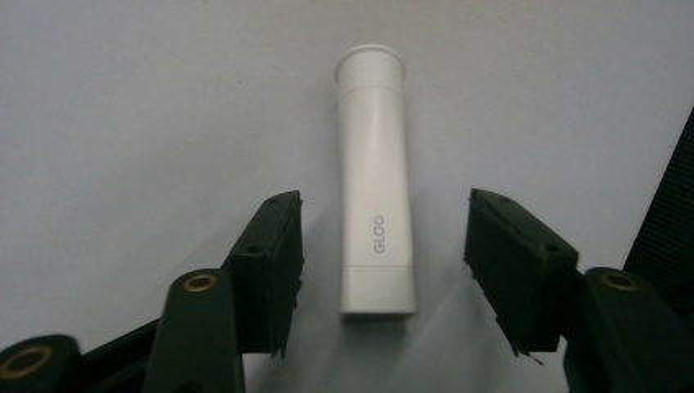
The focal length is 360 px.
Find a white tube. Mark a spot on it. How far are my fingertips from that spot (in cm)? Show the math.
Where the fingertips would meet: pixel (377, 220), depth ≈ 11.4 cm
White tube: pixel (369, 72), depth ≈ 12.0 cm
Ahead = object depth − fingertip depth = 12.0 − 11.4 = 0.6 cm
Right of the fingertips ≈ -0.2 cm
Down from the fingertips ≈ -4.9 cm
Straight-line distance = √(ahead² + right² + down²) = √(0.6² + (-0.2)² + (-4.9)²) = 4.9 cm
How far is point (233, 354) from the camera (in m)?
0.05
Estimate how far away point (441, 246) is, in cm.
11.7
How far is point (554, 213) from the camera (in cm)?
12.5
